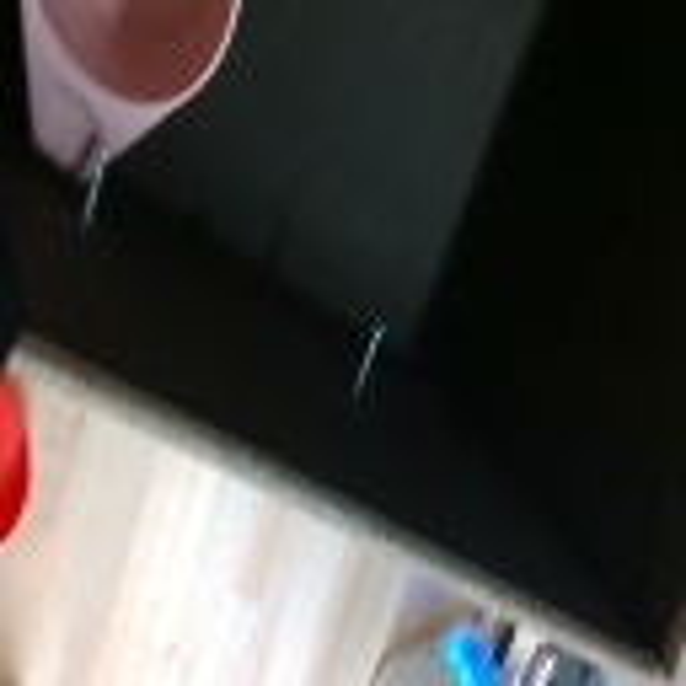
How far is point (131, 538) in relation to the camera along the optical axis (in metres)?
0.64

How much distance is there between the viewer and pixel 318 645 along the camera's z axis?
704mm

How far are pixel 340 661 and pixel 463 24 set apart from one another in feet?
1.62

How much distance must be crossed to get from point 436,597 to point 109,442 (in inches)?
13.83

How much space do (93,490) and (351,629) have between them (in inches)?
11.25

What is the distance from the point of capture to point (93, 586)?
0.64m

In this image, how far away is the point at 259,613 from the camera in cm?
68.1

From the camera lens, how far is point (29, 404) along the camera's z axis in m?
0.59

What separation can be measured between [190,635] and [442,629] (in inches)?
10.30

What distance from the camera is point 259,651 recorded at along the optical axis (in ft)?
2.26

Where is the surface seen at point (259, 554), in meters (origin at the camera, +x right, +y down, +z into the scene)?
(-0.085, 0.162, 0.670)

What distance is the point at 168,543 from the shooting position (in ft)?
2.12

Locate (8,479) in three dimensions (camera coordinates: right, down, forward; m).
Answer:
(-0.289, 0.089, 0.576)

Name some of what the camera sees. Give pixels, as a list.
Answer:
- dark open top drawer (404, 243)
- pale pink mug (131, 66)

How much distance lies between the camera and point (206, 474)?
25.32 inches
